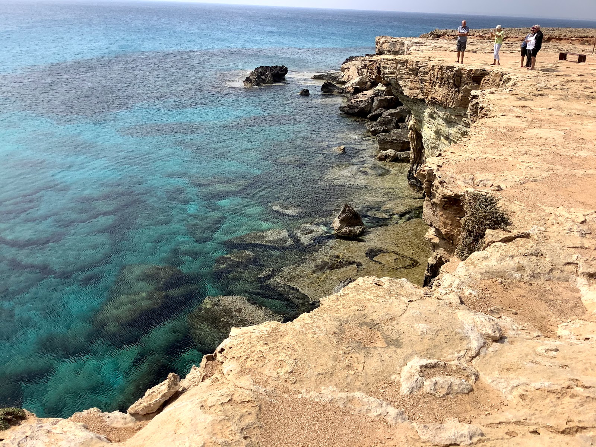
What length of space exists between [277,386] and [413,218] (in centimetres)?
1595

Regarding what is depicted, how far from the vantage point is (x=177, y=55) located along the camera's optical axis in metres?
69.7

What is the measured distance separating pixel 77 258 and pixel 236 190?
8.92 metres

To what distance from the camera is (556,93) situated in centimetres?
1680

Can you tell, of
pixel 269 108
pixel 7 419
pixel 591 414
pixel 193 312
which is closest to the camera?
pixel 591 414

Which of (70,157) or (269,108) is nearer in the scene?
(70,157)

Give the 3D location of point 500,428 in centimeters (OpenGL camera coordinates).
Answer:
(254, -258, -546)

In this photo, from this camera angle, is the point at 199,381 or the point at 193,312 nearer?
the point at 199,381

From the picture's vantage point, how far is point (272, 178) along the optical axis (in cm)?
2556

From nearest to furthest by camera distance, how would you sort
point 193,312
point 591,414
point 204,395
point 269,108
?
point 591,414, point 204,395, point 193,312, point 269,108

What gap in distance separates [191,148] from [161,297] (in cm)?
1665

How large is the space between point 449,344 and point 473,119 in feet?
38.9

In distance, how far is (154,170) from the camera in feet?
86.6

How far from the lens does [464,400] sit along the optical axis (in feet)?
19.6

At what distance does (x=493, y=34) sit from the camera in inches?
1363

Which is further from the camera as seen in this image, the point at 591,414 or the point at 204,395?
the point at 204,395

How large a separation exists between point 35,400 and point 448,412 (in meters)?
11.6

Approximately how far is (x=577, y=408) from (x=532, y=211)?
17.3 feet

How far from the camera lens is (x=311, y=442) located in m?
5.53

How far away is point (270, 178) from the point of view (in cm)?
2567

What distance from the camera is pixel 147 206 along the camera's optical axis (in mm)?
22172

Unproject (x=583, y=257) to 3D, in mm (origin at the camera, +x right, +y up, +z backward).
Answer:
(5472, -654, -8359)

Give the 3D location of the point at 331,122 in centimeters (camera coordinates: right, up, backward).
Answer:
(287, 859, -3712)
